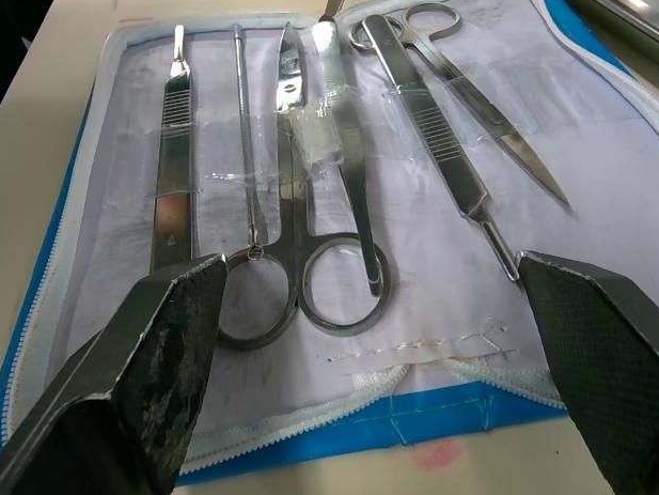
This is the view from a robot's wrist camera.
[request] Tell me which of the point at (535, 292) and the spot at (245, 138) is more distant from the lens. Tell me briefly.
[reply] The spot at (245, 138), it's more distant.
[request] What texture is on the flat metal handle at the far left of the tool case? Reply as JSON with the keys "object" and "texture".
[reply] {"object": "flat metal handle at the far left", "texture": "a band of raised horizontal ridges"}
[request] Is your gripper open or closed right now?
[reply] Your gripper is open, with its two jaws spread well apart.
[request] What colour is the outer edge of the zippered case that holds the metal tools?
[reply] The outer edge of the case is blue.
